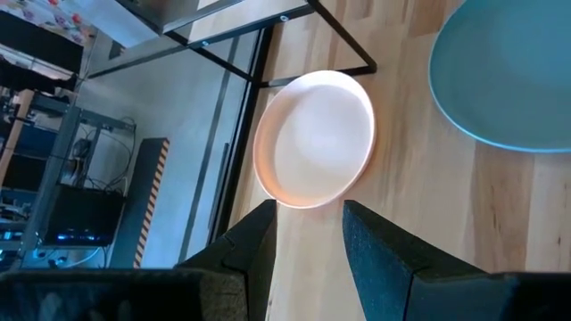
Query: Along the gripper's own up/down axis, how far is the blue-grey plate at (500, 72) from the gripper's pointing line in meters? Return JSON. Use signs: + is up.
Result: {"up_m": 0.043}
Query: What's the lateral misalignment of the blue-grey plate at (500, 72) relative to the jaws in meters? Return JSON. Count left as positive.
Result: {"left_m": -0.195}
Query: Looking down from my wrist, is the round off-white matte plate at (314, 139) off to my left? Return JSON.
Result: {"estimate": false}
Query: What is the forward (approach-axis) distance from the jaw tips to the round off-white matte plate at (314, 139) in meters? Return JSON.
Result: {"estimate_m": 0.288}
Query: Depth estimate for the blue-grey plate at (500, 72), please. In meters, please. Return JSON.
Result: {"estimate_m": 0.276}
